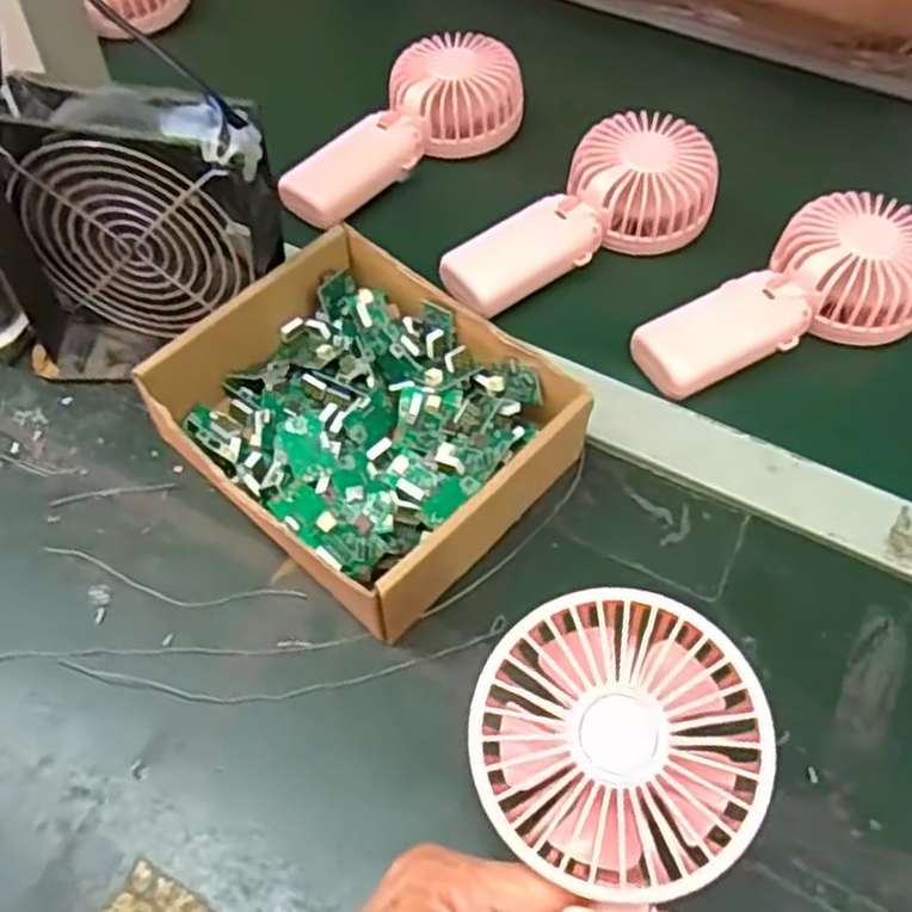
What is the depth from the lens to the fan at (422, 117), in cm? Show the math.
Edges: (277, 187), (521, 71)
Physical size across the view ~ 17.5 cm
Size in pixels = sqrt((521 - 277)**2 + (187 - 71)**2) = 270 px
Focal length ~ 850 px
Distance = focal length * physical size / size in pixels = 850 * 17.5 / 270 = 55.1 cm
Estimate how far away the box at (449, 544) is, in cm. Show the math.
Edges: (240, 292), (502, 537)
Physical size across the view ~ 17.1 cm
Size in pixels = sqrt((502 - 240)**2 + (537 - 292)**2) = 359 px
Distance = focal length * physical size / size in pixels = 850 * 17.1 / 359 = 40.5 cm
